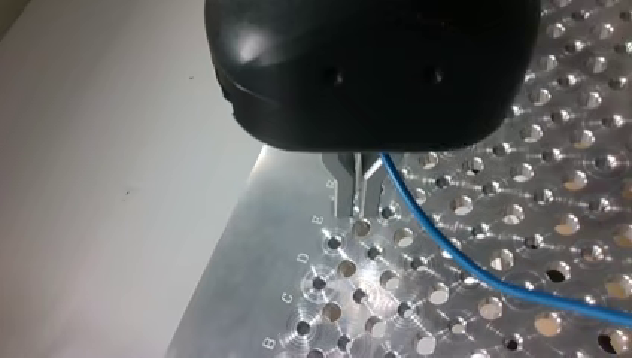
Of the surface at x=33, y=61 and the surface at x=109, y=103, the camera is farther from the surface at x=33, y=61.
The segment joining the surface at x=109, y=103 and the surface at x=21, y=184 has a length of 37 cm.
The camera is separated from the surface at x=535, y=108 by 21 cm.
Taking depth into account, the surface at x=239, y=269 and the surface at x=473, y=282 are 11 cm apart.
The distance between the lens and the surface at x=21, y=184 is 141 cm.
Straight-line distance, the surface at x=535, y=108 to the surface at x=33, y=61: 200 cm.
